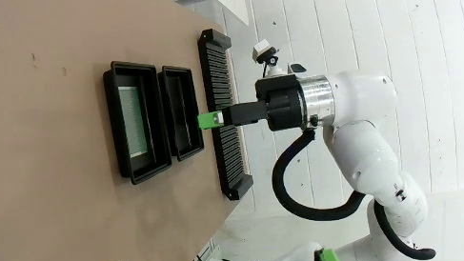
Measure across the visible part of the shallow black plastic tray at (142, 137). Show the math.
Physical size ≈ 19.1 cm
Edge pixels: (127, 63), (147, 179)
Size in pixels = √((147 − 127)² + (179 − 63)²) = 118 px
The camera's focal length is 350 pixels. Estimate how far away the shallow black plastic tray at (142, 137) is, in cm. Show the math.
Depth = focal length × physical size ÷ size in pixels = 350 × 19.1 ÷ 118 = 56.7 cm
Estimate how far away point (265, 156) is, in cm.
216.0
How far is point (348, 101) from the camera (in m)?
0.53
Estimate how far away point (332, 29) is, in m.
1.93
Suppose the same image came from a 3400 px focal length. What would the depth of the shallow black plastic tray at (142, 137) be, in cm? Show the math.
Depth = focal length × physical size ÷ size in pixels = 3400 × 19.1 ÷ 118 = 550.3 cm
